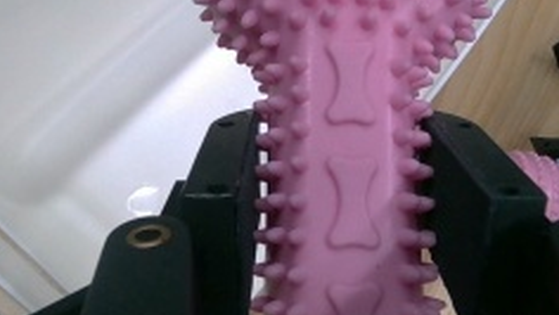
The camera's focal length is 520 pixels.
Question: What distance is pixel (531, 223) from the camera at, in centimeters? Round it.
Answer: approximately 7 centimeters

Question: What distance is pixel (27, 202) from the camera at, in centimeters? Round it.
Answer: approximately 28 centimeters

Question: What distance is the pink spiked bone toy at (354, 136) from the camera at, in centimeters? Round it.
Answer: approximately 9 centimeters

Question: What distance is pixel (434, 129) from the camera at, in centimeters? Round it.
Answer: approximately 9 centimeters

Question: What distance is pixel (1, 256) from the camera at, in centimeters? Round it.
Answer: approximately 15 centimeters

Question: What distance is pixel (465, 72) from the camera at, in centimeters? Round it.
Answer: approximately 34 centimeters

